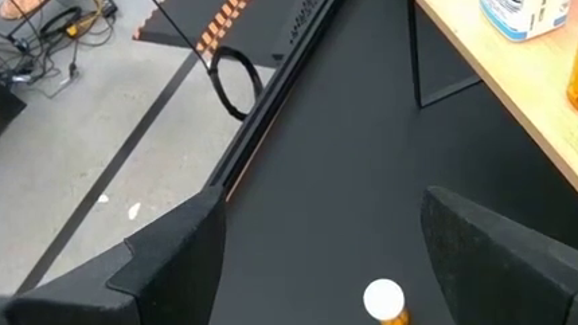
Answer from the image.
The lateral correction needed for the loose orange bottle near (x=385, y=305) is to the right.
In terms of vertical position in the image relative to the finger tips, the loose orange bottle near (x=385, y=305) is further down.
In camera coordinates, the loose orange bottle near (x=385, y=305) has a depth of 0.289 m.
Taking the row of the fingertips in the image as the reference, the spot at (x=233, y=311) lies below it.
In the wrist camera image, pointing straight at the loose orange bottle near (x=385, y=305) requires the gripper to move down.
